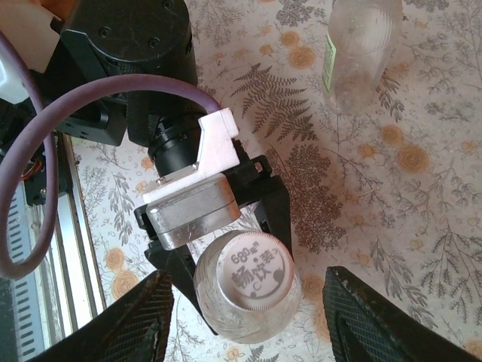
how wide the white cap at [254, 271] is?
~0.029 m.
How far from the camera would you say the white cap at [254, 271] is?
~0.110 m.
